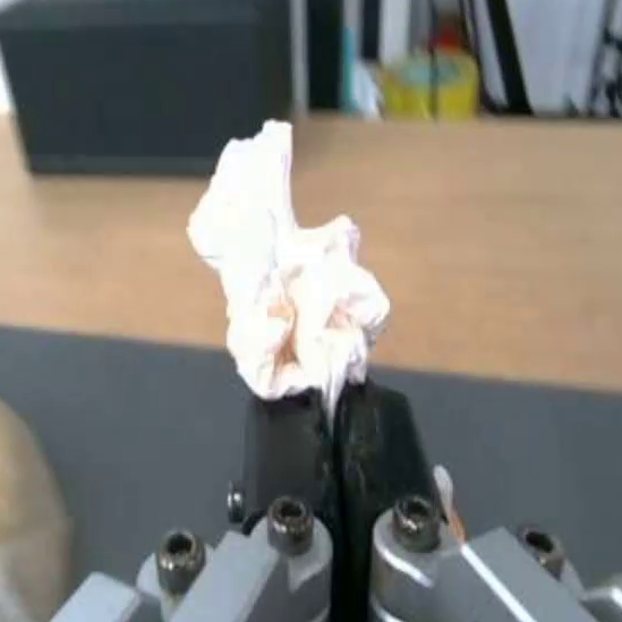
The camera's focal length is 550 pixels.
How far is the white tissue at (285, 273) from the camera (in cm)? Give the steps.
Actual size ≈ 3.5 cm
Edges: (227, 299), (358, 243)
Size in pixels = √((358 - 227)² + (299 - 243)²) = 142 px
Distance = focal length × actual size / size in pixels = 550 × 3.5 / 142 = 13.6 cm
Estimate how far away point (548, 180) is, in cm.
38.6
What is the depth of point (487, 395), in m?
0.253
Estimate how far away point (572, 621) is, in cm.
6.8
